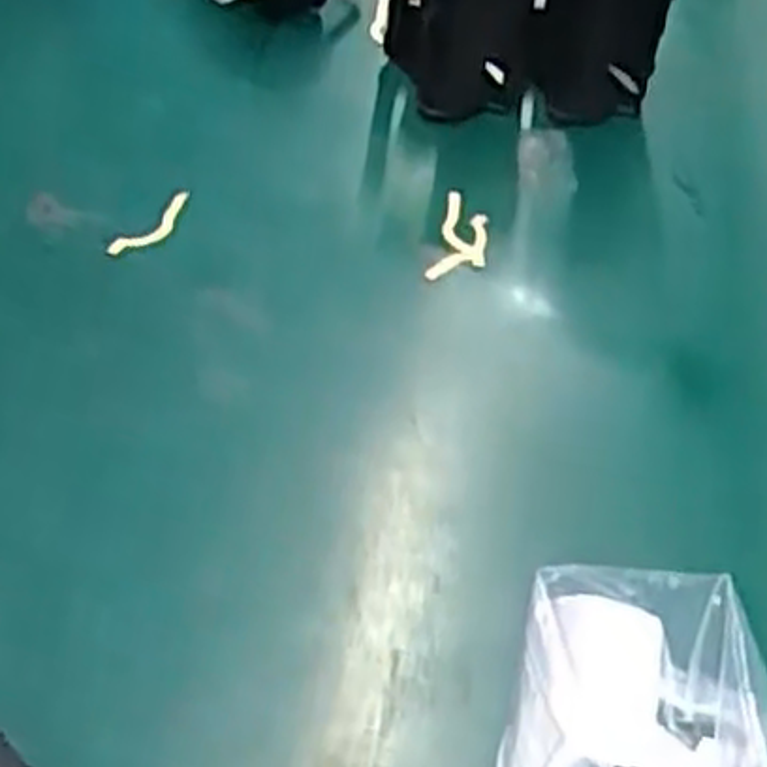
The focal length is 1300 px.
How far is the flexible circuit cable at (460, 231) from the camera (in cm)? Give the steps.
Endpoints: (458, 192), (431, 283)
Physical size ≈ 3.2 cm
Size in the image = sqrt((458 - 431)^2 + (283 - 192)^2) = 95 px
Distance = focal length * physical size / size in the image = 1300 * 3.2 / 95 = 43.8 cm
